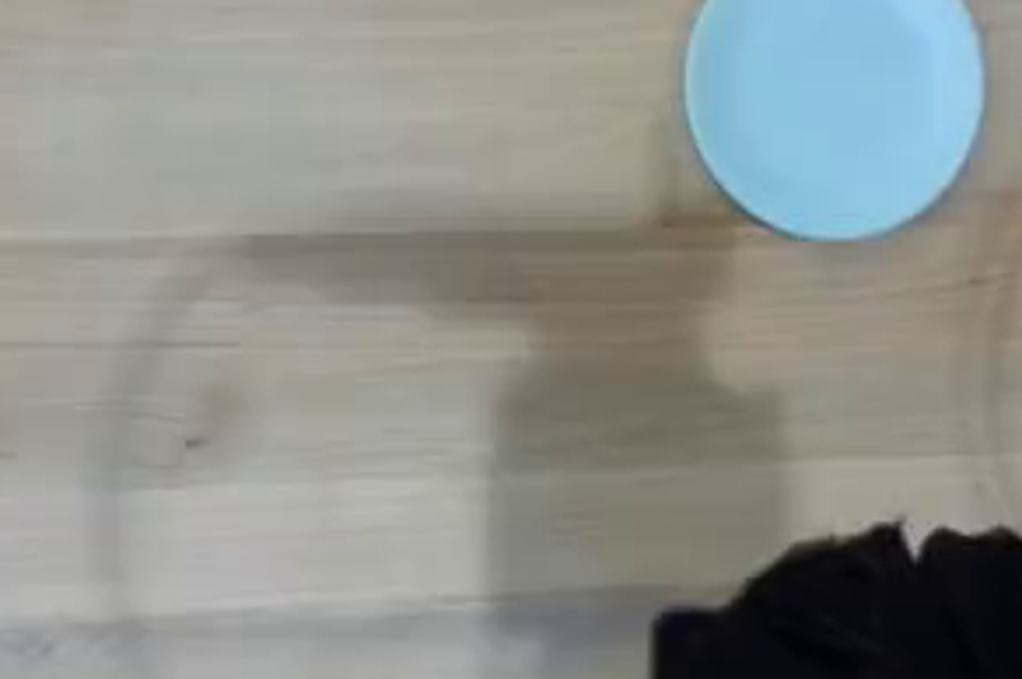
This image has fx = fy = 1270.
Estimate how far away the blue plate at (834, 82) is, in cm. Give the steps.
True size ~ 11.6 cm
Edge pixels: (680, 84), (985, 84)
Size in pixels = 985 - 680 = 305 px
Depth = focal length * true size / size in pixels = 1270 * 11.6 / 305 = 48.3 cm
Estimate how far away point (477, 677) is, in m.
0.492
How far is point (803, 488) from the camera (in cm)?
49.9
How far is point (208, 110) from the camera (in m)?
0.461
